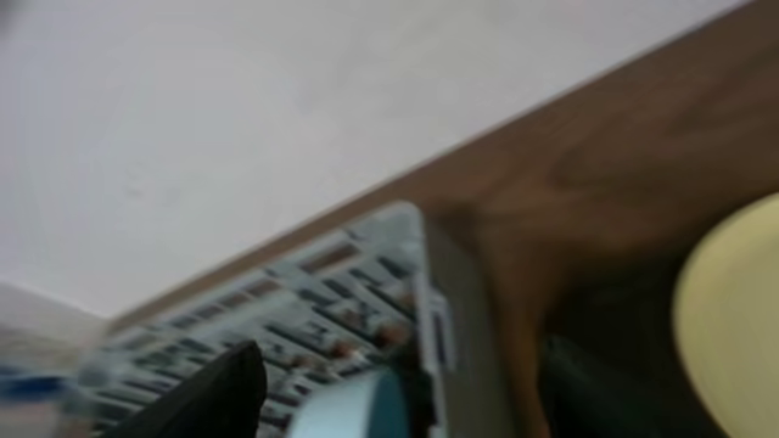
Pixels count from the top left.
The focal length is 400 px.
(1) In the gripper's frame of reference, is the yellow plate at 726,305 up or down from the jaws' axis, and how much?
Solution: down: 7.9 cm
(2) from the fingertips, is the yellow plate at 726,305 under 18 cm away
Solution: no
